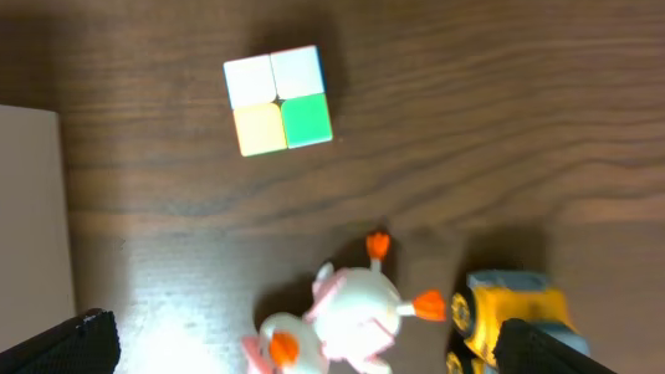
1. Which is the more faraway one, the spot at x=594, y=353 or the spot at x=159, y=102?
The spot at x=594, y=353.
2. Tell me the depth offset from the spot at x=3, y=328 to the spot at x=282, y=295. I need it in mm.
85 mm.
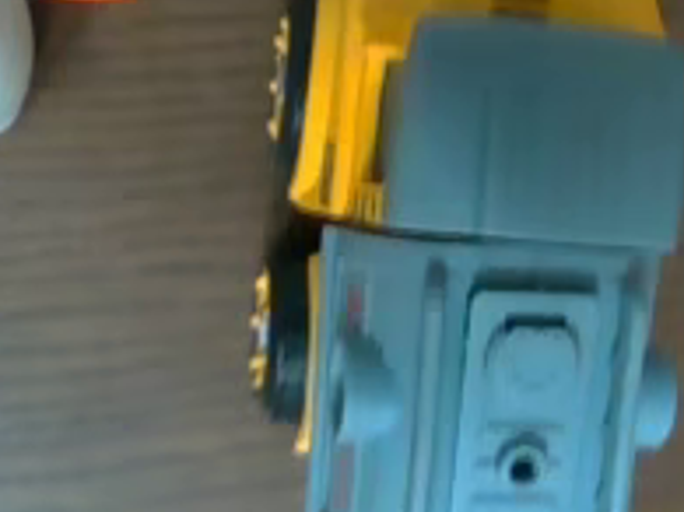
3. Which is the more faraway one, the spot at x=64, y=8 or the spot at x=338, y=415?
The spot at x=64, y=8.
